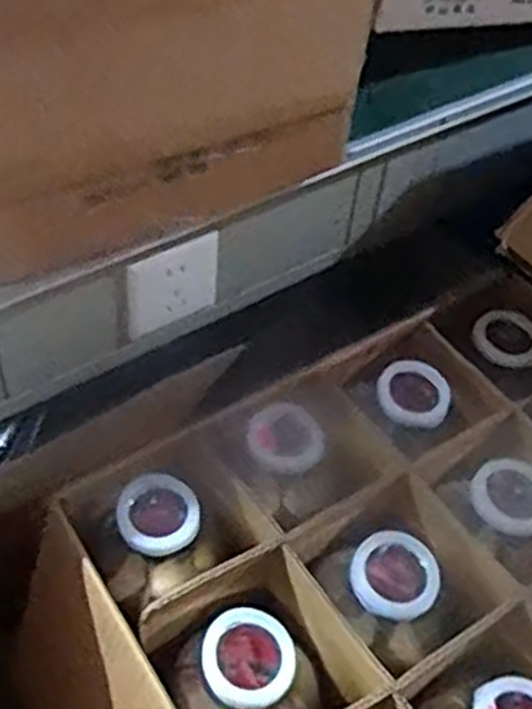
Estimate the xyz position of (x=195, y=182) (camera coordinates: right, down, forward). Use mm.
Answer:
(-46, -112, 534)

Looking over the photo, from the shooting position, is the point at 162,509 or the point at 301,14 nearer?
the point at 301,14

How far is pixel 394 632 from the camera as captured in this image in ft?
1.925

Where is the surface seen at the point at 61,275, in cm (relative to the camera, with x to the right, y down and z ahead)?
(-13.4, -5.2, 53.6)

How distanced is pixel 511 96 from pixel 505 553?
383 mm

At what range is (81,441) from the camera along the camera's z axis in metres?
0.738

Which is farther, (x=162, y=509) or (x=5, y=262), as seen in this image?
(x=162, y=509)

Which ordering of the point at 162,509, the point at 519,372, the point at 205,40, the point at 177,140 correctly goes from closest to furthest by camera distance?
the point at 205,40
the point at 177,140
the point at 162,509
the point at 519,372

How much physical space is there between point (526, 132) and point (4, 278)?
557mm

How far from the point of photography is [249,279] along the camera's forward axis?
714mm

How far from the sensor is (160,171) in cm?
51.0

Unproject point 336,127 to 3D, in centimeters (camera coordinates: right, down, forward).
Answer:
(4.8, -15.8, 57.5)

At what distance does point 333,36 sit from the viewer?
0.506 m

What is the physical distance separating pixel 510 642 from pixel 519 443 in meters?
0.150

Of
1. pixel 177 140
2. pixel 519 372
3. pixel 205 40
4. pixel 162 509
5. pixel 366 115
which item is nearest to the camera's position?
pixel 205 40

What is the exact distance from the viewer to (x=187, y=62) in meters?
0.456

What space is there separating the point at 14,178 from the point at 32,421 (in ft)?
1.747

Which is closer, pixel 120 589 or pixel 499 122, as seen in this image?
pixel 120 589

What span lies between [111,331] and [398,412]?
23.0cm

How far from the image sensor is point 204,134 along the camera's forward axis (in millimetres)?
507

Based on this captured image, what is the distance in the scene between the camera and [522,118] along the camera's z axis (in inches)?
30.98

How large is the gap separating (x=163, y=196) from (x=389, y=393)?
248 mm

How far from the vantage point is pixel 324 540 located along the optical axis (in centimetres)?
62.8
